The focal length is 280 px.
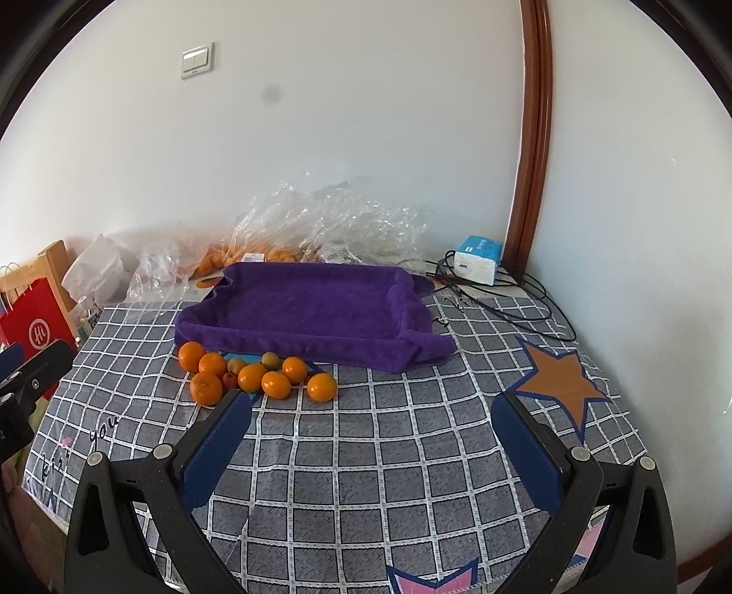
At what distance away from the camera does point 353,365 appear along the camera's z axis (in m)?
0.355

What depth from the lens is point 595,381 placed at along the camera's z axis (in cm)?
32.4

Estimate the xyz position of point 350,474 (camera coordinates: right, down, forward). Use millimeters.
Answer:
(-20, 153, 233)

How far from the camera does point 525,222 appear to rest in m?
0.615

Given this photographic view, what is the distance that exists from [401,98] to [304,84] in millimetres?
212

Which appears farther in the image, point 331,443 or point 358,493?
point 331,443

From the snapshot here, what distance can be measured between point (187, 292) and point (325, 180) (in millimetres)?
379

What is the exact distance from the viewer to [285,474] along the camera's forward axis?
0.226 meters

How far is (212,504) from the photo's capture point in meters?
0.186

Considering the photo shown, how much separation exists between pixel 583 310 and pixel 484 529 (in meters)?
0.467

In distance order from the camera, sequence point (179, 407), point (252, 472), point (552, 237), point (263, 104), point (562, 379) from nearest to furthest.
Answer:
point (252, 472) → point (179, 407) → point (562, 379) → point (263, 104) → point (552, 237)

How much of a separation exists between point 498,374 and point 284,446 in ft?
0.900

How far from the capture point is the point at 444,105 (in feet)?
1.611

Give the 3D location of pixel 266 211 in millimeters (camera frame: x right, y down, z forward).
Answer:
(-227, -215, 551)

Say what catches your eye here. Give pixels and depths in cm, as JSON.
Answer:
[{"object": "purple towel", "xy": [311, 306], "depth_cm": 45.2}, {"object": "blue-white tissue pack", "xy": [478, 257], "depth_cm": 52.8}]

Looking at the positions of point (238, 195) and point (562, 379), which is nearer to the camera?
point (562, 379)

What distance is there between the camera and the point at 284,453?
0.245 metres

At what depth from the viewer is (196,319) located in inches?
14.48
